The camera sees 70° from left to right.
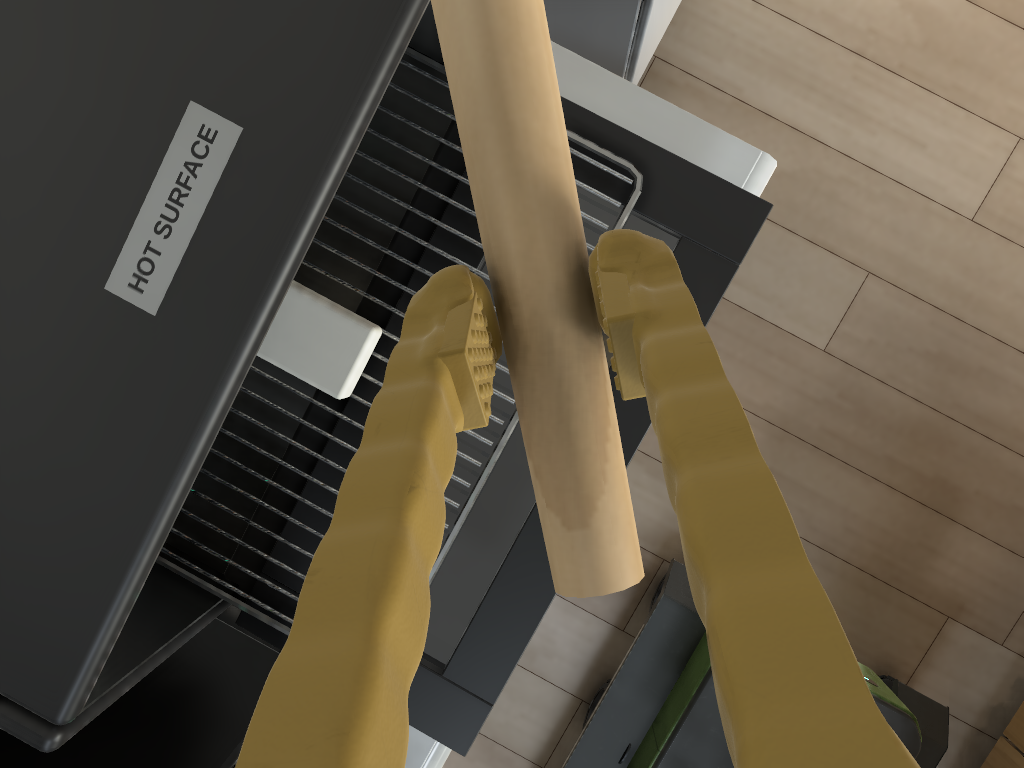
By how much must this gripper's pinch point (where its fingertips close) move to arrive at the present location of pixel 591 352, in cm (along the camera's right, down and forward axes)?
(1.0, 1.2, -0.6)

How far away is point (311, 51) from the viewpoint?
240mm

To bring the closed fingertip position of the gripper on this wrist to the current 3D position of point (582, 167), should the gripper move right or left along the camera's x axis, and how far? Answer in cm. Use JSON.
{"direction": "right", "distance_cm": 2.7}

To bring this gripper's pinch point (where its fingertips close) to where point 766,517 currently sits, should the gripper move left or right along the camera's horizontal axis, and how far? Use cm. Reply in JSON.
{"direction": "right", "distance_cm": 2.1}

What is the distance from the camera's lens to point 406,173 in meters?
0.390

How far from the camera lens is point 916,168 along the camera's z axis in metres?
1.224

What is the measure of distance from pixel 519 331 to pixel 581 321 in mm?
14

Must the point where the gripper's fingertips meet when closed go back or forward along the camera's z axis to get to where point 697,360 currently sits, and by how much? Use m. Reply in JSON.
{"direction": "back", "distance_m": 0.056}

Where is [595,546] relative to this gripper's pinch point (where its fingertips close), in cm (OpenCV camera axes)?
(1.1, 5.5, -0.7)

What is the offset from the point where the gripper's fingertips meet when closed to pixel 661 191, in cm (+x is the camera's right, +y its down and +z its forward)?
(6.6, -7.5, 18.8)

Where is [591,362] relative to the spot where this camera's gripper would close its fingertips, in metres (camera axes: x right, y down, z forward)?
(0.010, 0.014, -0.006)

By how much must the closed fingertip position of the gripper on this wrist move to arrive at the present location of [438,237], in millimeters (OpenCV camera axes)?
(-45, -55, 201)

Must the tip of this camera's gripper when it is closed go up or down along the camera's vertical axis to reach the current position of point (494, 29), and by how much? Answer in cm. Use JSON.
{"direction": "up", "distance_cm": 5.9}

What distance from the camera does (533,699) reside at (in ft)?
4.413

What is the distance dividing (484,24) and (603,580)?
0.413 feet

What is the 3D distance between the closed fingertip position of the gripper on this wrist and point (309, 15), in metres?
0.141

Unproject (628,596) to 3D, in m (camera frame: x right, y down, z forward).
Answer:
(0.209, 0.380, 1.317)

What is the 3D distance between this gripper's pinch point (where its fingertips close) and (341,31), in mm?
132

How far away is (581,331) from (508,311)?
17 mm

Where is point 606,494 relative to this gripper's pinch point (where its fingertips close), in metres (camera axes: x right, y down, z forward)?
(0.014, 0.044, -0.006)
